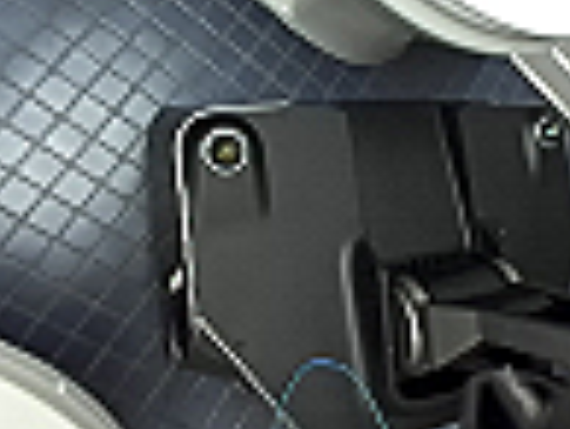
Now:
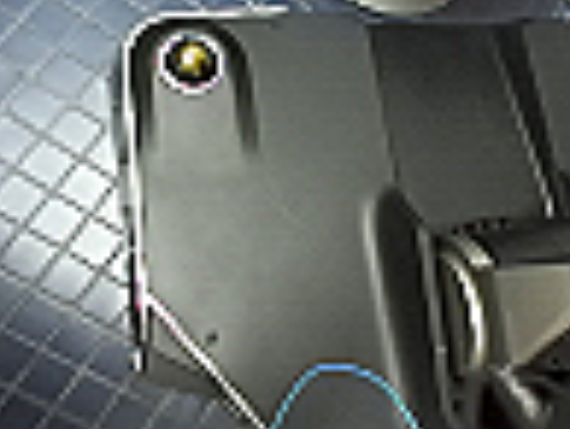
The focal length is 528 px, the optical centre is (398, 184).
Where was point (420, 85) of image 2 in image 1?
[381, 151]
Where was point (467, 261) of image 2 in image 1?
[409, 295]
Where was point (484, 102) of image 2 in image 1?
[427, 164]
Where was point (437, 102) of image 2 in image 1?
[394, 165]
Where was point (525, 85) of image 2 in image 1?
[458, 152]
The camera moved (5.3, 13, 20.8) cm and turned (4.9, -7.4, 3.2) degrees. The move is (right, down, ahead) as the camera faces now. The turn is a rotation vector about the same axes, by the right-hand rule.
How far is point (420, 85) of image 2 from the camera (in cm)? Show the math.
In image 1: (381, 151)
Lens distortion: small
Without the rotation = (381, 151) rotated by (-4.9, 7.4, -3.2) degrees = (449, 195)
Parallax in y = 195 - 85 = 110 px
Pixels from centre = 195 - 184 = 11 px
Depth = (focal length · move down - pixels from centre · move ahead) / parallax = (528 · 13 - 11 · 20.8) / 110 = (6864 - 228.8) / 110 = 6635.2 / 110 = 60.3 cm
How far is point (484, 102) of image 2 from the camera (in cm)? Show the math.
In image 1: (427, 164)
Lens distortion: small
Without the rotation = (427, 164) rotated by (-4.9, 7.4, -3.2) degrees = (496, 206)
Parallax in y = 206 - 102 = 104 px
Pixels from centre = 206 - 184 = 22 px
Depth = (focal length · move down - pixels from centre · move ahead) / parallax = (528 · 13 - 22 · 20.8) / 104 = (6864 - 457.6) / 104 = 6406.4 / 104 = 61.6 cm
